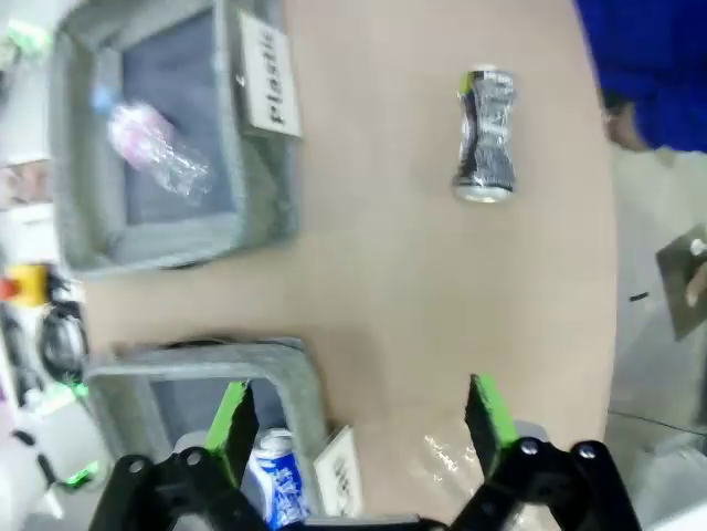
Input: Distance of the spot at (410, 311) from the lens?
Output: 366 mm
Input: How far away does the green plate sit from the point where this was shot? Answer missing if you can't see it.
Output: missing
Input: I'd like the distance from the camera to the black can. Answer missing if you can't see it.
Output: 299 mm
